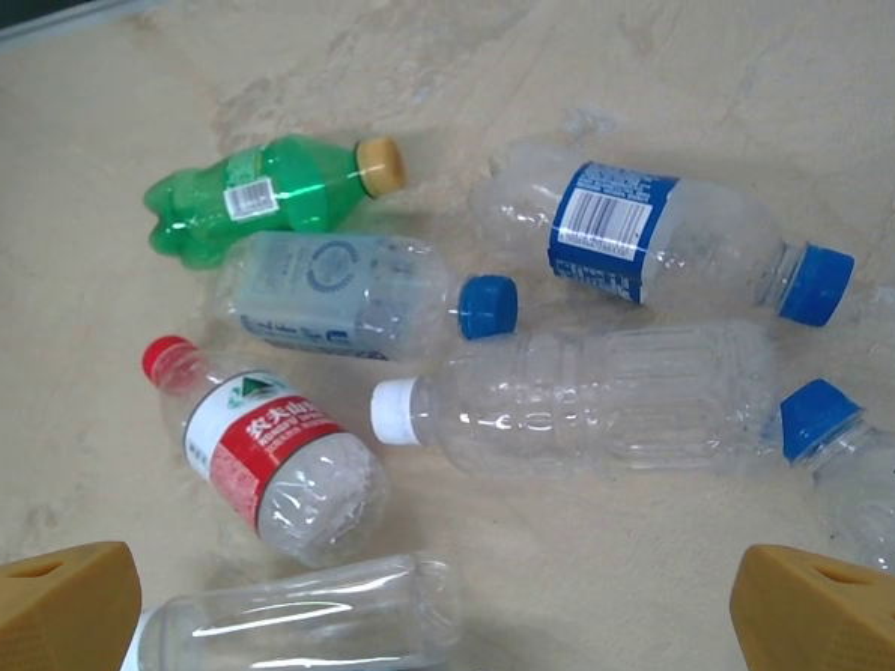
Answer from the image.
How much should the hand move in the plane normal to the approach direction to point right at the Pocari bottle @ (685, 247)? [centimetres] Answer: right 9.8 cm, up 0.6 cm
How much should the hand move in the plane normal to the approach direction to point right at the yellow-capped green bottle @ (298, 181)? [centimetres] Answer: left 7.6 cm, up 1.3 cm
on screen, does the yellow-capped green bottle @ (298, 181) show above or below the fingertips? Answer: above
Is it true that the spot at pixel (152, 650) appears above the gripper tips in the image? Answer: no
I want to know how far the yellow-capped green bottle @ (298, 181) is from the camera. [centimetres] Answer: ~32.4 cm
